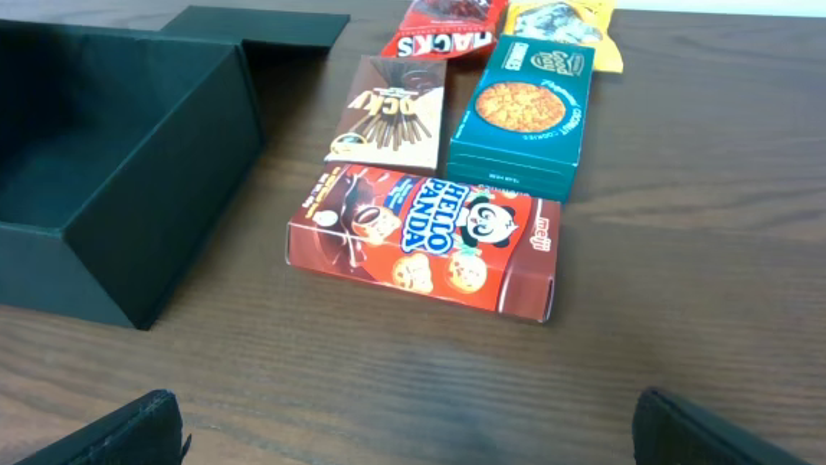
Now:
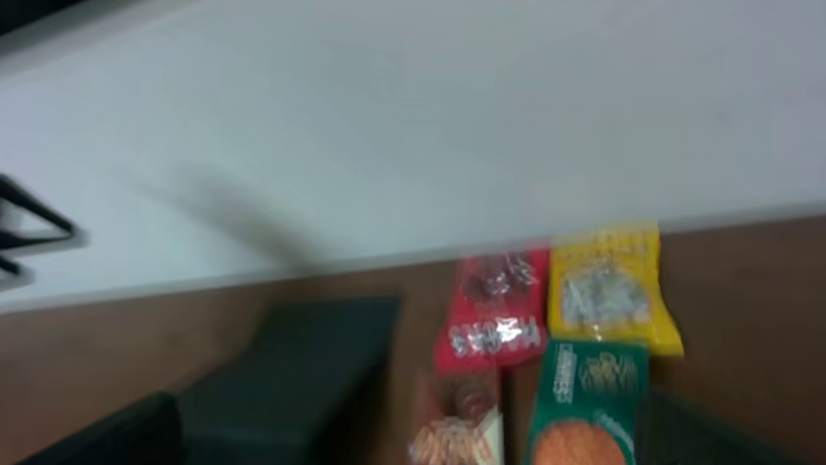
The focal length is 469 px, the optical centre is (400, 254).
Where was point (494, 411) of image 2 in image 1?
[439, 85]
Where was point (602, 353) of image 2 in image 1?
[555, 51]
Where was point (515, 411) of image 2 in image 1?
[455, 105]
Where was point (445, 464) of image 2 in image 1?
[384, 112]
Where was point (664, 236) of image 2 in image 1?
[617, 10]
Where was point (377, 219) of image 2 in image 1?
out of view
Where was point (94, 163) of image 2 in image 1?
out of view
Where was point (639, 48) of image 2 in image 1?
out of view
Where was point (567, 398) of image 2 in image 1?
[517, 68]
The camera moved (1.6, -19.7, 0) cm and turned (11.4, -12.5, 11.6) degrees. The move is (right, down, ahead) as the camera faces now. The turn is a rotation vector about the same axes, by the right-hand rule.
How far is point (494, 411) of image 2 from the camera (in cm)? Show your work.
Match in image 1: (439, 85)
Lens distortion: small
With the camera's turn undone = (439, 85) rotated by (-11.4, 12.5, -11.6) degrees = (515, 166)
Disparity in y = 166 - 411 = -245 px
Pixels from centre = 166 - 254 = -88 px
Depth = (focal length × move down - pixels from centre × move ahead) / disparity = (469 × (-19.7) - (-88) × 0) / (-245) = (-9239.3 - 0) / (-245) = -9239.3 / (-245) = 37.7 cm
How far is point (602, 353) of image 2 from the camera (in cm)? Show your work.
Match in image 1: (555, 51)
Lens distortion: small
With the camera's turn undone = (555, 51) rotated by (-11.4, 12.5, -11.6) degrees = (625, 104)
Disparity in y = 104 - 353 = -249 px
Pixels from centre = 104 - 254 = -150 px
Depth = (focal length × move down - pixels from centre × move ahead) / disparity = (469 × (-19.7) - (-150) × 0) / (-249) = (-9239.3 - 0) / (-249) = -9239.3 / (-249) = 37.1 cm
